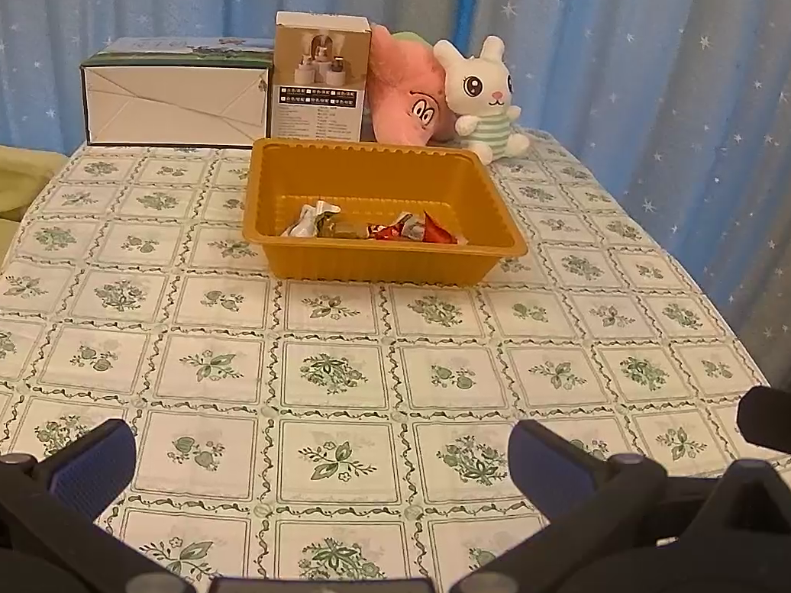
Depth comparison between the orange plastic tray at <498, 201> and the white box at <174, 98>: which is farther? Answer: white box
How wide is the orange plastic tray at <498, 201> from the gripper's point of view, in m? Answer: 0.277
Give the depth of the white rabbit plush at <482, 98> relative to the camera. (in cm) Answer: 76.7
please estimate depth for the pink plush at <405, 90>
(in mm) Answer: 801
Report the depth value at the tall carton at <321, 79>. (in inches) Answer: 30.4
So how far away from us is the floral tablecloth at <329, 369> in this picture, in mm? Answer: 475
